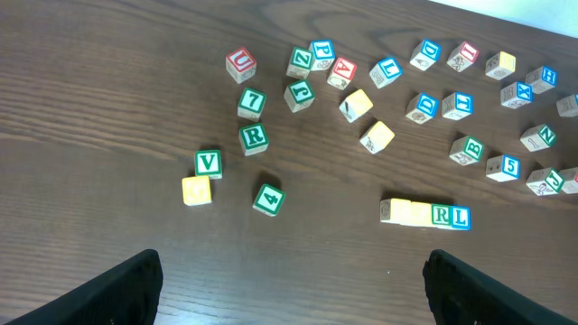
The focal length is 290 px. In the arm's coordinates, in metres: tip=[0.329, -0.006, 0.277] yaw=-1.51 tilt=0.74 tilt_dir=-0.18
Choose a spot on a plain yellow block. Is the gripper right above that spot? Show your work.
Plain yellow block: pixel (195, 184)
Where the gripper would land: (241, 246)
Error right in the image: about -0.058 m
Error up in the image: about 0.070 m
Image right, in the arm's axes = (cos(yaw), sin(yaw)) = (cos(-1.51), sin(-1.51)) = (0.061, -0.998)
Image up, in the arm's axes = (-sin(yaw), cos(yaw)) = (0.998, 0.061)
Move = error right * image right + error up * image up = -0.058 * (0.061, -0.998) + 0.070 * (0.998, 0.061) = (0.066, 0.062) m
New position = tip + move = (0.329, -0.006) + (0.066, 0.062) = (0.395, 0.056) m
Distance to move = sqrt(0.066^2 + 0.062^2) = 0.091 m
Lined up (within 0.02 m)? 0.091 >= 0.02, so no
